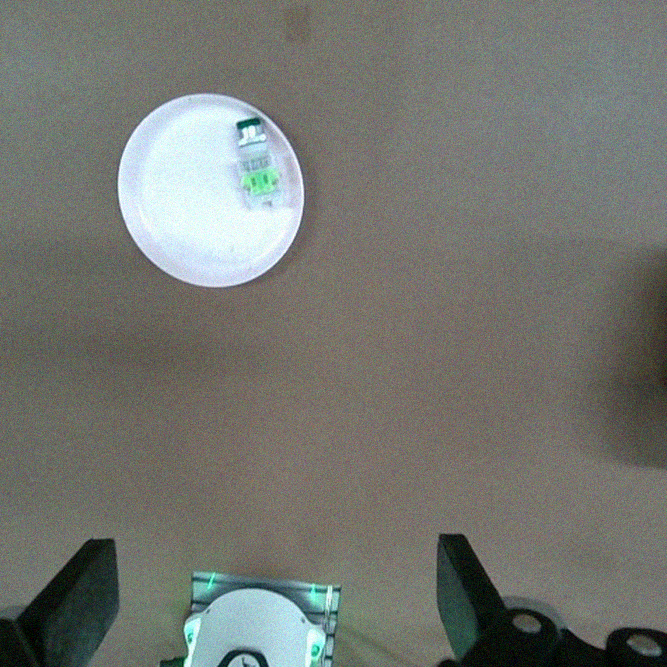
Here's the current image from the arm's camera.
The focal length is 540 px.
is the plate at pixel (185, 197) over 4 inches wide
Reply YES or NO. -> YES
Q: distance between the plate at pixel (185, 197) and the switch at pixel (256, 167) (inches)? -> 3.5
